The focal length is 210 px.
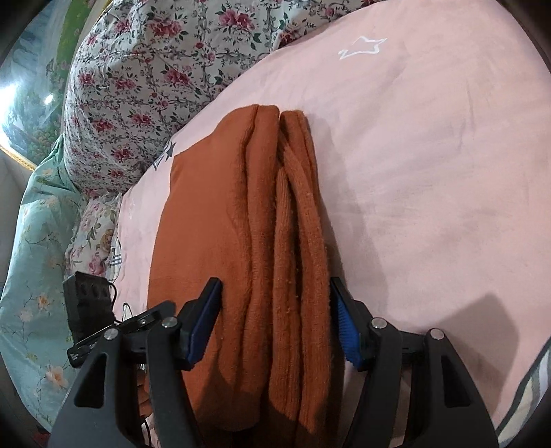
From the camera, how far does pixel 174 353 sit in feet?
0.199

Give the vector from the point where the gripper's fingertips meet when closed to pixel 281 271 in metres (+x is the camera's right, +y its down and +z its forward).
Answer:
(0.003, -0.016, -0.029)

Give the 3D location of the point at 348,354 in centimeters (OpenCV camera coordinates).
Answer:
(3.0, 5.1, 7.1)

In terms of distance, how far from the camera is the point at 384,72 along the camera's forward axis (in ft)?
0.380

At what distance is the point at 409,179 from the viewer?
94mm

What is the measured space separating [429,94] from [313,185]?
0.349ft

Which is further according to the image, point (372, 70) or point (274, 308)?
point (372, 70)

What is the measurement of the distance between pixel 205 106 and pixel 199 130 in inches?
3.02

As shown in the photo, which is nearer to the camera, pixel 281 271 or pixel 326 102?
pixel 281 271

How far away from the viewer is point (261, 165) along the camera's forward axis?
0.125 metres

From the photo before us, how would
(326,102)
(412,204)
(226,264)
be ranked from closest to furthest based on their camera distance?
(412,204) → (226,264) → (326,102)

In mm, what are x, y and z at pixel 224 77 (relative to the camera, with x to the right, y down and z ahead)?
(-82, -253, 285)

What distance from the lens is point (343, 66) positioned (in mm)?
147

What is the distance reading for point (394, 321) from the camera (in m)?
0.080

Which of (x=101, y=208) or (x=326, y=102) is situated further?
(x=101, y=208)

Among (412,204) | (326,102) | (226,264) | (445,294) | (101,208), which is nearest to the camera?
(445,294)

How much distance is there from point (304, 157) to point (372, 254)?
0.254ft

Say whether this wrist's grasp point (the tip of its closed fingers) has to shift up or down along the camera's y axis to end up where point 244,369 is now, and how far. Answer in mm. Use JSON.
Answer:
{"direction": "down", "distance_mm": 32}

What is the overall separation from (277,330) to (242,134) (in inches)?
5.02

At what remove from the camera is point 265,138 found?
134mm

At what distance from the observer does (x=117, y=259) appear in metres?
0.528

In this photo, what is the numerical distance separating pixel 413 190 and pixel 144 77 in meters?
0.434

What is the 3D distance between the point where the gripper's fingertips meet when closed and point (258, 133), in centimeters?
10.3

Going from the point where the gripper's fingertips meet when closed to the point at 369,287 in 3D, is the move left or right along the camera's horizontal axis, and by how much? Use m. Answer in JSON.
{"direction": "right", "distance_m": 0.047}

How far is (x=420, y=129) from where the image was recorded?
3.65 inches

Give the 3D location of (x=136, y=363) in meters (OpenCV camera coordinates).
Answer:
(-0.056, 0.055, 0.060)
